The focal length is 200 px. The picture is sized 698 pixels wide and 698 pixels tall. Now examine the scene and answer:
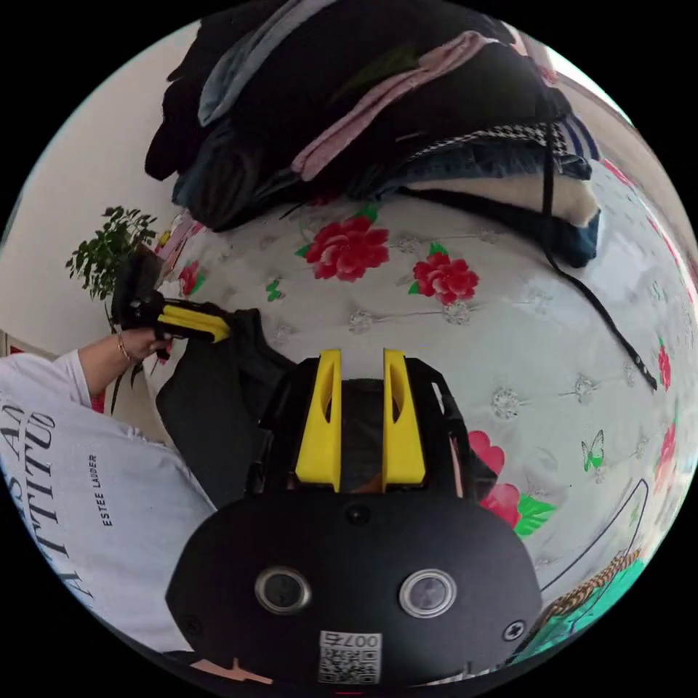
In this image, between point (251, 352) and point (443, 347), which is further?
point (251, 352)

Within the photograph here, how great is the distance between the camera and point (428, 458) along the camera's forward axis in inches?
2.43

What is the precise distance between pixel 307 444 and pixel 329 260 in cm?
27.1

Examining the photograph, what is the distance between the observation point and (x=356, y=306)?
245 millimetres

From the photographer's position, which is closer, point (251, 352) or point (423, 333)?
point (423, 333)

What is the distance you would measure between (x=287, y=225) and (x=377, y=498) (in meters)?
0.432

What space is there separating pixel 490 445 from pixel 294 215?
47.8 cm

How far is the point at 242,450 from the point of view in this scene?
24.6 cm

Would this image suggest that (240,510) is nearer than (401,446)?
Yes

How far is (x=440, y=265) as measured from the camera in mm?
221

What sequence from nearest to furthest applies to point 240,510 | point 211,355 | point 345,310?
point 240,510 < point 345,310 < point 211,355

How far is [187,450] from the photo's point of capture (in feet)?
0.930

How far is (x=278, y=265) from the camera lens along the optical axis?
0.314 metres

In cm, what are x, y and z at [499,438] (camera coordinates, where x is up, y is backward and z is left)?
(-8.1, -15.7, -14.6)

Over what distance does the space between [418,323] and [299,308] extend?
160 mm

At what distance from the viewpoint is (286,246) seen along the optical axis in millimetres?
321

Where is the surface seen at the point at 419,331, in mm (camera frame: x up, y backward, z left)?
(26, -212, -75)

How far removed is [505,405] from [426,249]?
0.205 m

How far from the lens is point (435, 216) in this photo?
0.238m

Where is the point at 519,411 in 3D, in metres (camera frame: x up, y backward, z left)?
(-0.055, -0.157, -0.169)

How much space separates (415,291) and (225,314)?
0.303 m

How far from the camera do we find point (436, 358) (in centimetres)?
19.9

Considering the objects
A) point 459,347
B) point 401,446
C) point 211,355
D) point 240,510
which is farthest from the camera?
point 211,355
